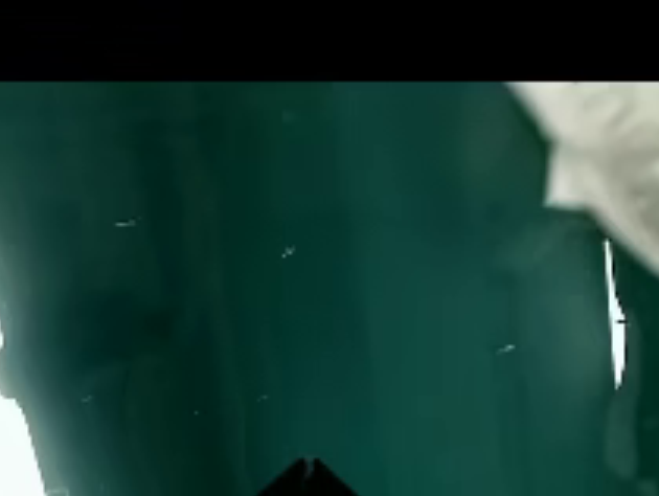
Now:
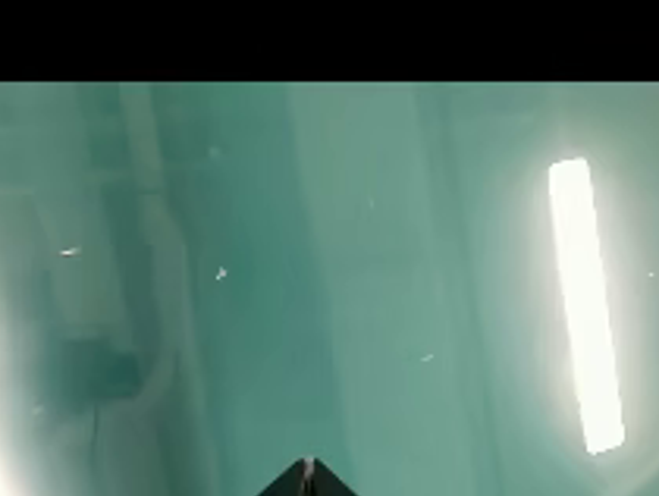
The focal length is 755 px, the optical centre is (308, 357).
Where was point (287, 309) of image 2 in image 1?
[357, 296]
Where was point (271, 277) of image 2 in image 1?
[341, 261]
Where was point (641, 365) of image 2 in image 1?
out of view
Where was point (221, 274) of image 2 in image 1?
[287, 257]
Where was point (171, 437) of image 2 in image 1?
[227, 432]
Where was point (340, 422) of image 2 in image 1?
[408, 418]
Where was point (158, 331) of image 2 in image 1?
[218, 317]
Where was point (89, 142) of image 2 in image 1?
[149, 107]
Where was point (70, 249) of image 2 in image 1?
[126, 226]
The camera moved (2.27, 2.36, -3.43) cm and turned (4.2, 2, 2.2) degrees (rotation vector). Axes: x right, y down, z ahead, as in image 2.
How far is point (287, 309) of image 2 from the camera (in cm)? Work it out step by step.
In image 1: (357, 296)
Lens distortion: small
With the camera's turn undone = (357, 296) rotated by (-4.2, -2, -2.2) degrees = (329, 350)
Parallax in x = 329 - 287 = 42 px
Pixels from centre = 329 - 308 = 21 px
Depth = (focal length * move right - pixels from centre * move ahead) / parallax = (755 * 2.27 - 21 * (-3.43)) / 42 = (1713.85 - (-72.03)) / 42 = 1785.88 / 42 = 42.5 cm
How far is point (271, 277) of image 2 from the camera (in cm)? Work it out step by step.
In image 1: (341, 261)
Lens distortion: small
With the camera's turn undone = (341, 261) rotated by (-4.2, -2, -2.2) degrees = (312, 316)
Parallax in x = 312 - 271 = 41 px
Pixels from centre = 312 - 308 = 4 px
Depth = (focal length * move right - pixels from centre * move ahead) / parallax = (755 * 2.27 - 4 * (-3.43)) / 41 = (1713.85 - (-13.72)) / 41 = 1727.57 / 41 = 42.1 cm
